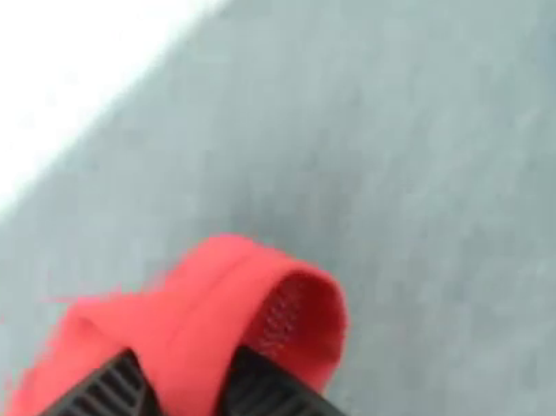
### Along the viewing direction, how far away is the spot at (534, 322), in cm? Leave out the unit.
34.2

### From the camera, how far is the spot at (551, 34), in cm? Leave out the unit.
42.6

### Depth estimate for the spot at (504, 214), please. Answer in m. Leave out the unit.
0.375

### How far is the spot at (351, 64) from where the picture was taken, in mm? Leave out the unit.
451

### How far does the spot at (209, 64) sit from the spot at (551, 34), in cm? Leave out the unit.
23.7

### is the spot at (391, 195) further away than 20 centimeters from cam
Yep

